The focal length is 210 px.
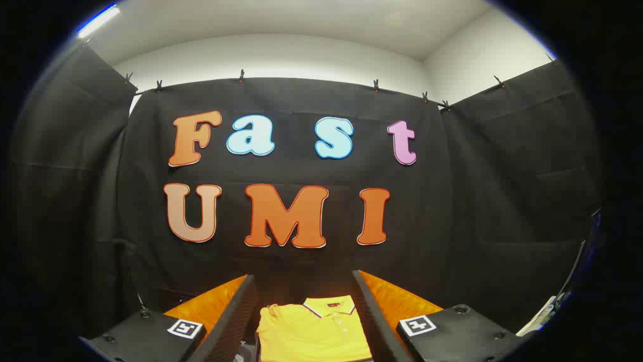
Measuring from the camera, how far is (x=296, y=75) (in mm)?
1330

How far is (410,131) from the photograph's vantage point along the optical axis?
4.301 feet

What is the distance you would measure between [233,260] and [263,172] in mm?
544

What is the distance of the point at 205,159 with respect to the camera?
972mm

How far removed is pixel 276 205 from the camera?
989 mm

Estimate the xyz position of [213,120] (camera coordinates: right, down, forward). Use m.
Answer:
(-0.616, -0.415, 1.033)

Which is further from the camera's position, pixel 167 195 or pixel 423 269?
pixel 423 269

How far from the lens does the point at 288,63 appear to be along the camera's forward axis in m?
1.344

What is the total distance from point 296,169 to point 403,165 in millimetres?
665

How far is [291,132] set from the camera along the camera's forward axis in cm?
111.4

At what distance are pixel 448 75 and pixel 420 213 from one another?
1.667 m

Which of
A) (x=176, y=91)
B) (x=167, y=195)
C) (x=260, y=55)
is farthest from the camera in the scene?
(x=260, y=55)

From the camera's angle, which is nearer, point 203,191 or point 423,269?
point 203,191

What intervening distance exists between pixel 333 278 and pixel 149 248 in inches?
41.85

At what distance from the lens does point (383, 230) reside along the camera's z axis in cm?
111.0

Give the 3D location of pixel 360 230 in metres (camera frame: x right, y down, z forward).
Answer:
(0.216, 0.306, 1.079)

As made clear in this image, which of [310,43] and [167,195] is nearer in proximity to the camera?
[167,195]

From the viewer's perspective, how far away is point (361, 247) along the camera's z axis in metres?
1.062

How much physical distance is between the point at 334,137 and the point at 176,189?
93.9 centimetres

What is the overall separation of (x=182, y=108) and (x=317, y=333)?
4.777 feet

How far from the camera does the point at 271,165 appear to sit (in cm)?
104.2

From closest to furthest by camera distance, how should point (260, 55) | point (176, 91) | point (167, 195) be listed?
point (167, 195)
point (176, 91)
point (260, 55)

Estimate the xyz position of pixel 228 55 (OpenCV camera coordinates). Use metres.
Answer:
(-0.712, -1.187, 1.244)
